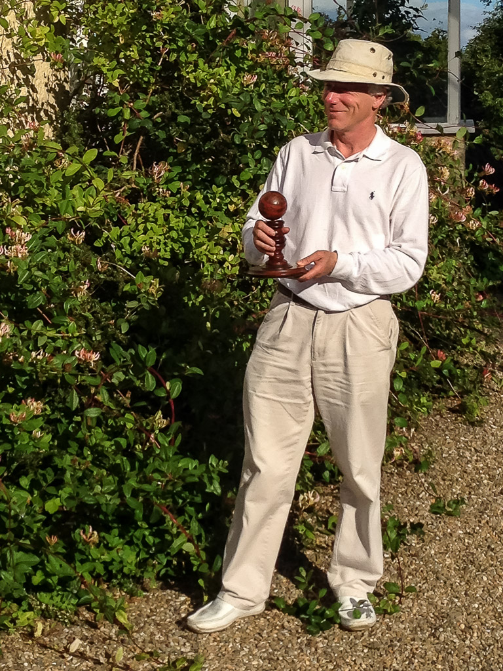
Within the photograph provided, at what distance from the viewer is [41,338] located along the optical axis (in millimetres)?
3643

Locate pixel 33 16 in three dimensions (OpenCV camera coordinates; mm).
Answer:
(-1085, -1586, 4980)

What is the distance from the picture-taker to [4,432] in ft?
12.3

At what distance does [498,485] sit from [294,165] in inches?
90.3

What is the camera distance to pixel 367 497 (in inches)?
140

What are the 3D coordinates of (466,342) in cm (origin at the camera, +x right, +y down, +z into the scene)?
(123, 4, 575)

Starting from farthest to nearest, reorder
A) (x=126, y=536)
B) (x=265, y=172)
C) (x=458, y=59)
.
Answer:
(x=458, y=59) > (x=265, y=172) > (x=126, y=536)

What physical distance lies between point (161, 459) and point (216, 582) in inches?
21.9

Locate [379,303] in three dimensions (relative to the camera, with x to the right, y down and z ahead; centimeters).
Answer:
(44, -11, 341)

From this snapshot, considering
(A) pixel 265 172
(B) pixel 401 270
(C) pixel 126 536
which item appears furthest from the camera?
(A) pixel 265 172

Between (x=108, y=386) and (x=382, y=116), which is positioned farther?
(x=382, y=116)

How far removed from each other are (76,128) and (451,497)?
2.60 meters

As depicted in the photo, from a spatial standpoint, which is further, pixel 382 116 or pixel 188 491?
pixel 382 116

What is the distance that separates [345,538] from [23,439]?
47.8 inches

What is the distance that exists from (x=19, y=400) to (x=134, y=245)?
947 mm

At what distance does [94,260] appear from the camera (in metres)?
4.10

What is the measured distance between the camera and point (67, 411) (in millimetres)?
3889

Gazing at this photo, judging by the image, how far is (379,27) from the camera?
22.7 feet

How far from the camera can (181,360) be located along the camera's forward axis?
13.5 feet

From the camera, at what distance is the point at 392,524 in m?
4.18

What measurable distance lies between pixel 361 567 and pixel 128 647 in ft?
2.94

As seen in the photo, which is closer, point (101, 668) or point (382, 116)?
point (101, 668)

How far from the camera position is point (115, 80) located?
475 cm
